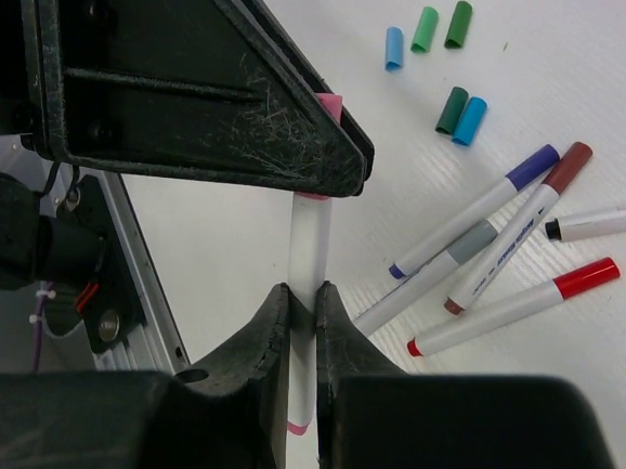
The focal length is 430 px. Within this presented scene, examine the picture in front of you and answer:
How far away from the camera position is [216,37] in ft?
0.368

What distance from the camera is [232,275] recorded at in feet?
1.171

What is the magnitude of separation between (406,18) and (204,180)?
27.2cm

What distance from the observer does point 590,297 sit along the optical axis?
8.80 inches

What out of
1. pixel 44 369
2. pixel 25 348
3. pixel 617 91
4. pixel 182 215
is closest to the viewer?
pixel 617 91

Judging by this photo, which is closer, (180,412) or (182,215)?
(180,412)

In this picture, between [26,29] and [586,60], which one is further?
[586,60]

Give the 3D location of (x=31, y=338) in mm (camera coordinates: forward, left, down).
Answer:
(491, 322, 119)

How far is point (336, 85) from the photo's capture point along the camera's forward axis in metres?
0.345

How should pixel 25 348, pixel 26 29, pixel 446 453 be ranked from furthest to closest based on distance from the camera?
pixel 25 348
pixel 26 29
pixel 446 453

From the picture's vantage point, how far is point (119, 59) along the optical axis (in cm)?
11.6

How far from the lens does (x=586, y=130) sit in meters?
0.243

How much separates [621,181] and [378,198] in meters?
0.143

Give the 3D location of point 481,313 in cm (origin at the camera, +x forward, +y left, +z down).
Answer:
(24.8, -9.9, 4.6)

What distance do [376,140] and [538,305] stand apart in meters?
0.157

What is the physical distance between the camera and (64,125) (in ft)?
0.365

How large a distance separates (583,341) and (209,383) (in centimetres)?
22.4

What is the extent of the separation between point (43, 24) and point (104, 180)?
40.1 centimetres

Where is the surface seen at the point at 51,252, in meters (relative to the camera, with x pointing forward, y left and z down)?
(0.381, 0.232, 0.016)

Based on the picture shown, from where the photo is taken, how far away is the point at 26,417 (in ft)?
0.106

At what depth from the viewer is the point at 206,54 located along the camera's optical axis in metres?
0.114

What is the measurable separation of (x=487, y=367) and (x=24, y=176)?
62.0 cm

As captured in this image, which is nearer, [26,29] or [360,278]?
[26,29]
